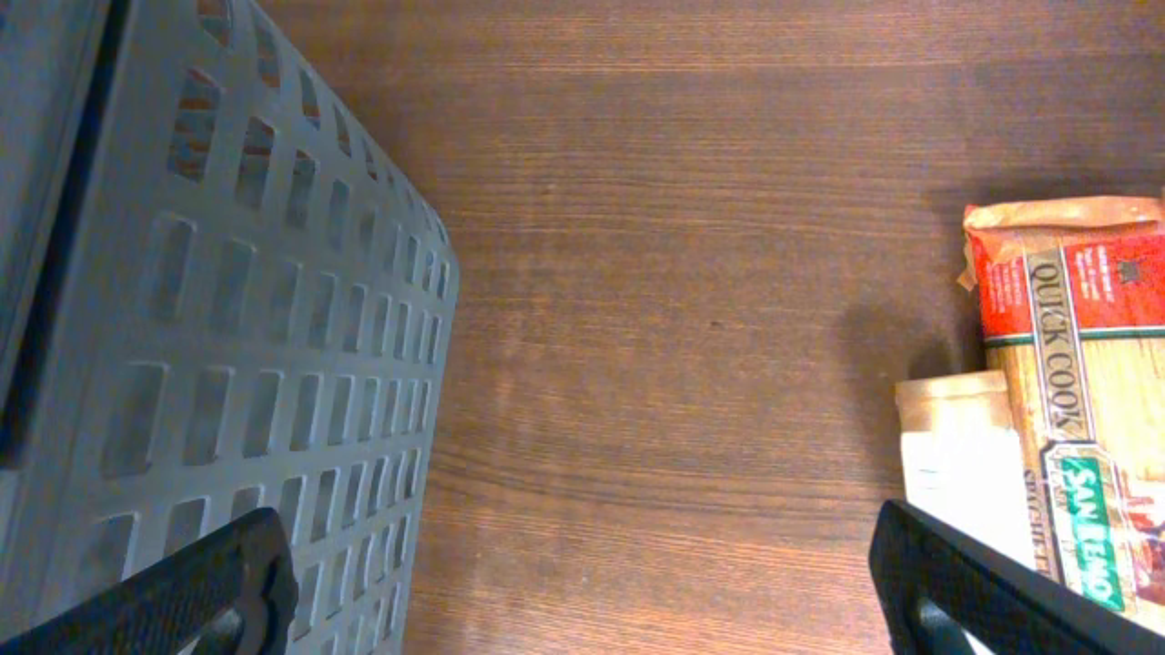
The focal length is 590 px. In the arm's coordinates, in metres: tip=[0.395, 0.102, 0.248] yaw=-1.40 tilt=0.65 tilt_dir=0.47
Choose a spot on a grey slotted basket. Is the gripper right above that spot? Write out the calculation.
Grey slotted basket: at (237, 397)
Where the gripper would land: (677, 456)
Offset right in the image ≈ -0.115 m
Offset up in the image ≈ 0.025 m
Image right, in the arm's axes = (cos(yaw), sin(yaw)) = (cos(-1.40), sin(-1.40)) = (0.170, -0.985)
Image up, in the arm's axes = (-sin(yaw), cos(yaw)) = (0.985, 0.170)
Move = offset right × image right + offset up × image up = -0.115 × (0.170, -0.985) + 0.025 × (0.985, 0.170) = (0.005, 0.118) m
Goal = tip + move = (0.395, 0.102) + (0.005, 0.118) = (0.400, 0.220) m
Distance to move = √(0.005² + 0.118²) = 0.118 m
Lined up (within 0.02 m)? 0.118 ≥ 0.02, so no
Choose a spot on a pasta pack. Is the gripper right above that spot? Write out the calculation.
Pasta pack: at (1065, 255)
Where the gripper would land: (677, 456)
Offset right in the image ≈ 0.193 m
Offset up in the image ≈ 0.103 m
Image right, in the arm's axes = (cos(yaw), sin(yaw)) = (cos(-1.40), sin(-1.40)) = (0.170, -0.985)
Image up, in the arm's axes = (-sin(yaw), cos(yaw)) = (0.985, 0.170)
Move = offset right × image right + offset up × image up = 0.193 × (0.170, -0.985) + 0.103 × (0.985, 0.170) = (0.134, -0.173) m
Goal = tip + move = (0.395, 0.102) + (0.134, -0.173) = (0.529, -0.071) m
Distance to move = √(0.134² + (-0.173)²) = 0.219 m
Lined up (within 0.02 m)? 0.219 ≥ 0.02, so no
